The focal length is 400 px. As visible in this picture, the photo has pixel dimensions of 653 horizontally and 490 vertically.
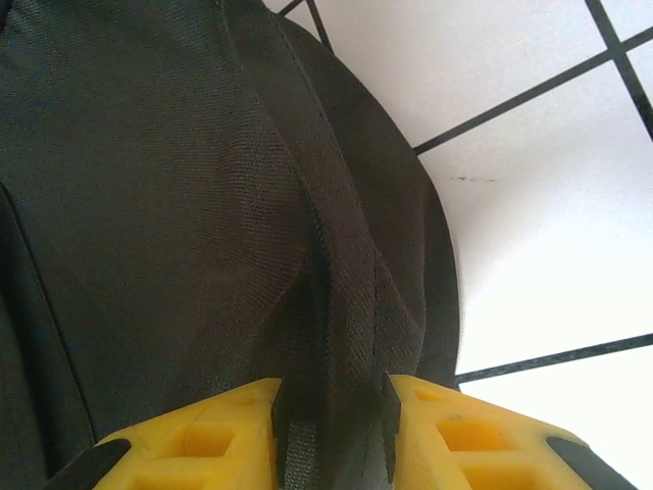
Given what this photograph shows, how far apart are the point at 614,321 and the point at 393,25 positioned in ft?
0.503

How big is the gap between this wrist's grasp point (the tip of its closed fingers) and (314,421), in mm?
7

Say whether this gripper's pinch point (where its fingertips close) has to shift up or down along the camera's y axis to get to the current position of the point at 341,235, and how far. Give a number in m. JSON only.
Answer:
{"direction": "up", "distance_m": 0.037}

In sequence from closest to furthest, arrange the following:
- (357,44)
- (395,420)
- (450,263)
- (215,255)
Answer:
(395,420), (215,255), (450,263), (357,44)

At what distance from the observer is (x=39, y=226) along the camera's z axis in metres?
0.196

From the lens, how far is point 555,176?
15.4cm

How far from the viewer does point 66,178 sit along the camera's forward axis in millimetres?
185

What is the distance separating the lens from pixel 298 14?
20.6 cm

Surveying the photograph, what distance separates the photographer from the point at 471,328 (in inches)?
6.76

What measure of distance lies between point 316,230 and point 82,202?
0.474 ft

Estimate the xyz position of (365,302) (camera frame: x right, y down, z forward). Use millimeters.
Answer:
(9, 12, 90)

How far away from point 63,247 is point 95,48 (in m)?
0.091

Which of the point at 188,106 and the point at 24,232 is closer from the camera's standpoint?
the point at 188,106

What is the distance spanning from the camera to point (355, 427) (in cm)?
8.9

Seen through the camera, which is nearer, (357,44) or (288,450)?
(288,450)

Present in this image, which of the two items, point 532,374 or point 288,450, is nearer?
point 288,450

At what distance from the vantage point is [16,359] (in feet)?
0.620

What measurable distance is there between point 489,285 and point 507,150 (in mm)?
55

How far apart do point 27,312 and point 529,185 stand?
0.778ft

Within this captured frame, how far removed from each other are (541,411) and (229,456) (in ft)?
0.480

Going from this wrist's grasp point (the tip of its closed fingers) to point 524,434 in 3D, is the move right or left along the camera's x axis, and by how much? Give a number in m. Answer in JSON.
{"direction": "right", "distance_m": 0.029}

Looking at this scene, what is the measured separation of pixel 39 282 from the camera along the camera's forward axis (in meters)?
0.196

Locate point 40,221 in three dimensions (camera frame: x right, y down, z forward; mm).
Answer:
(-140, -14, 195)

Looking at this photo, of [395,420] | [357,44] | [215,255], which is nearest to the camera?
[395,420]

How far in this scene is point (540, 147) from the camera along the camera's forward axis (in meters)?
0.156

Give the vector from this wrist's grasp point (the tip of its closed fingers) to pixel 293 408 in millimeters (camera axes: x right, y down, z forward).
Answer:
(-10, 3, 1)

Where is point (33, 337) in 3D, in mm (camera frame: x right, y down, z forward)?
(-142, 43, 194)
